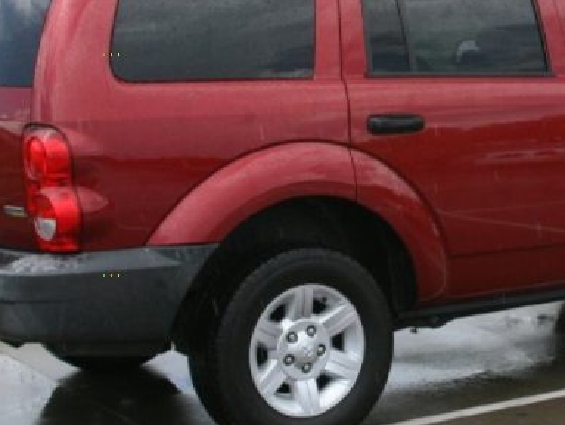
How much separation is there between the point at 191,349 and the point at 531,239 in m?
1.58

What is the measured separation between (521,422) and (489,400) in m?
0.39

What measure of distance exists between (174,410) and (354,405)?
105cm

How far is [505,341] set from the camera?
7360mm

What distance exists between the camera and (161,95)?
528cm

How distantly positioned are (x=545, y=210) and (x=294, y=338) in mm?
1301

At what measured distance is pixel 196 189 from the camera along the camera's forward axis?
17.4ft

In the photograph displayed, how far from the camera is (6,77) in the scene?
5.40 meters

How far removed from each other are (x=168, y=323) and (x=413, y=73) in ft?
4.83

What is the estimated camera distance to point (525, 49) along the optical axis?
6111 mm

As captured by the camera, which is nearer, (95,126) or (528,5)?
(95,126)

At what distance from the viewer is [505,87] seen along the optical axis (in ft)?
19.6

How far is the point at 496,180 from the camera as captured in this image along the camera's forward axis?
589 cm

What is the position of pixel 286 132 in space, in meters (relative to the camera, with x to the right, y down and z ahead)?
(0.02, -0.31, 5.46)

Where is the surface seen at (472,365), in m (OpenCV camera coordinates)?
(0.94, 0.76, 6.92)

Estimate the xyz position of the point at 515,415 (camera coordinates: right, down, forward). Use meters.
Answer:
(1.00, 0.88, 6.02)

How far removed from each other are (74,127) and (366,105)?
1196 mm

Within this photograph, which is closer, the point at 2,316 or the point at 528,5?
the point at 2,316

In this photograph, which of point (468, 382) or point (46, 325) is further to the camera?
point (468, 382)

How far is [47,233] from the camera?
516cm

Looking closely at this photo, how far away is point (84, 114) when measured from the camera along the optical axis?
16.9ft
